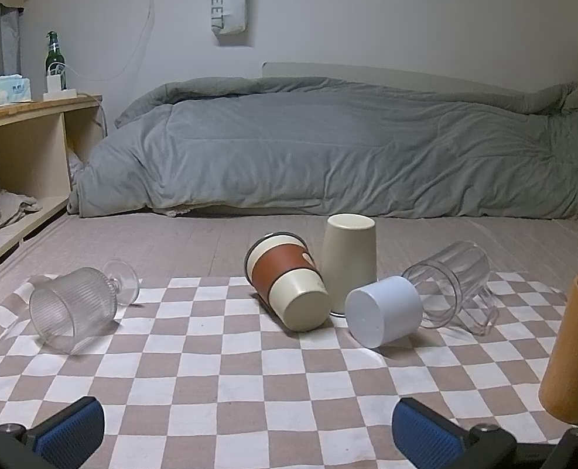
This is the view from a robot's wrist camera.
How far is the bottle at (55, 57) located from the brown-banded cup at (290, 282)? 1.311 meters
How far is the white cup at (383, 311) located from the cream cup at (348, 252)? 0.097 meters
How far is pixel (20, 176) located from the grey duvet at (354, 153)? 0.958 meters
